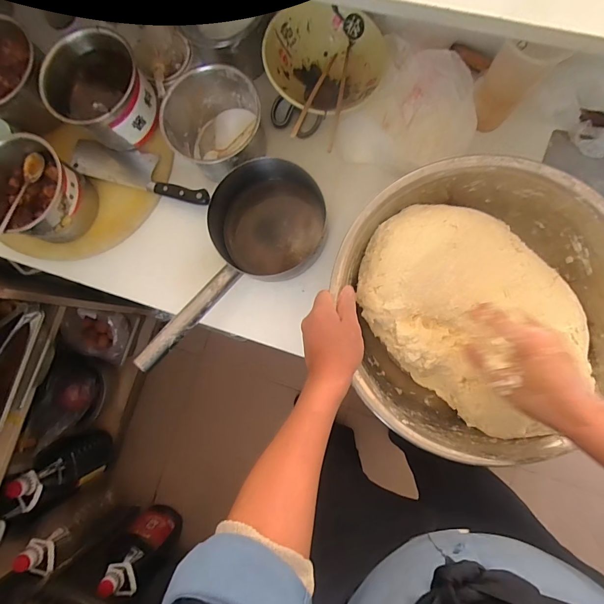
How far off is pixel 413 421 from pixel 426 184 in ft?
1.05

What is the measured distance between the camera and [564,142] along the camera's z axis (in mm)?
555

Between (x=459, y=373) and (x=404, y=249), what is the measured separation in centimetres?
18.0

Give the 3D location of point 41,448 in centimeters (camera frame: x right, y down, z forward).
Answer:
(-73.7, 41.4, 98.9)

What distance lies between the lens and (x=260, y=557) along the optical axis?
0.888 ft

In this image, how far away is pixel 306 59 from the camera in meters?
0.59

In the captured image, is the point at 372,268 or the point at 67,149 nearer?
the point at 372,268

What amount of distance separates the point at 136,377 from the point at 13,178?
0.81 metres

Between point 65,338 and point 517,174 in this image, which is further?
point 65,338

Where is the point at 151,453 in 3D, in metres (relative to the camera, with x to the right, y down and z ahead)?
(-0.544, 0.548, 1.263)

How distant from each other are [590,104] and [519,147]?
9.8cm

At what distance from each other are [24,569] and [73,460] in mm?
254

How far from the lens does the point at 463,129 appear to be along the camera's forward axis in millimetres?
560

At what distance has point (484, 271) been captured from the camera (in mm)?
481

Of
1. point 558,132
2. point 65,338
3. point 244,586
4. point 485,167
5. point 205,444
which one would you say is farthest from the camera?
point 205,444

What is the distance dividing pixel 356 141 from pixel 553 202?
0.30m

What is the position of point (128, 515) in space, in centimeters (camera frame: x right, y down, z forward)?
(-56.5, 69.6, 114.0)

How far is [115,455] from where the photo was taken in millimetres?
1201

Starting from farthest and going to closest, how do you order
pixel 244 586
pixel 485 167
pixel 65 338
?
pixel 65 338 > pixel 485 167 > pixel 244 586

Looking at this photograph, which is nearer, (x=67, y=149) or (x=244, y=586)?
(x=244, y=586)

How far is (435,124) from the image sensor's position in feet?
1.88

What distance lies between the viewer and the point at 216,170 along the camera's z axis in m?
0.57

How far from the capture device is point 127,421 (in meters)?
1.23
